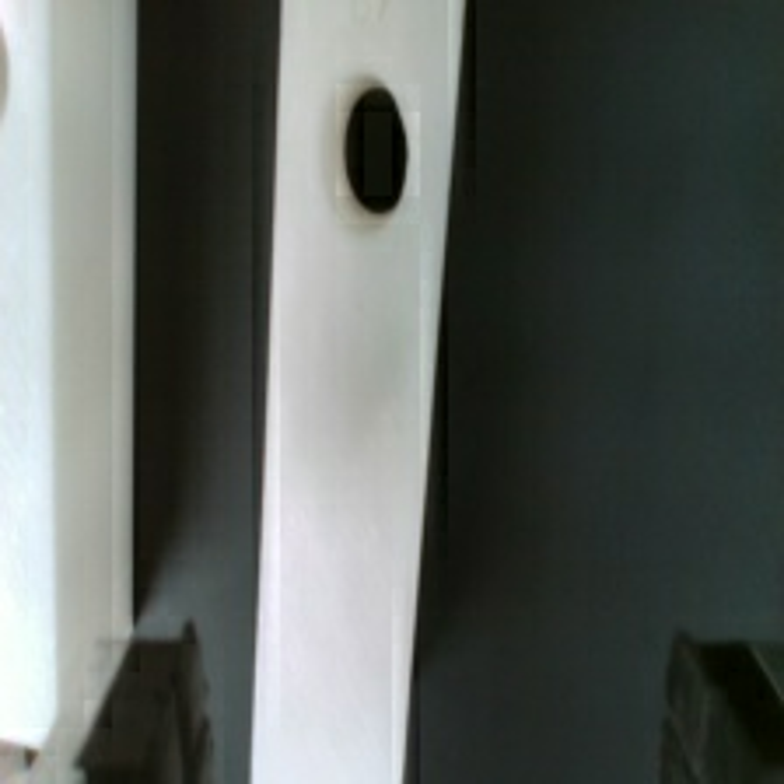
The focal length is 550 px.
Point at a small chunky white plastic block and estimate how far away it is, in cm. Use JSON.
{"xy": [68, 68], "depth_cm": 10.5}
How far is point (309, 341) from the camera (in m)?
0.101
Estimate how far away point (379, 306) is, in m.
0.099
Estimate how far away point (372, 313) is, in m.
0.099
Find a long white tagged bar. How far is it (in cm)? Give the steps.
Position in the image: (355, 288)
Endpoints: (270, 388), (431, 394)
Size in pixels = √((431 − 270)² + (394 − 388)²) = 161 px
True size ≈ 3.0 cm
Distance from the camera = focal length × true size / size in pixels = 550 × 3.0 / 161 = 10.2 cm
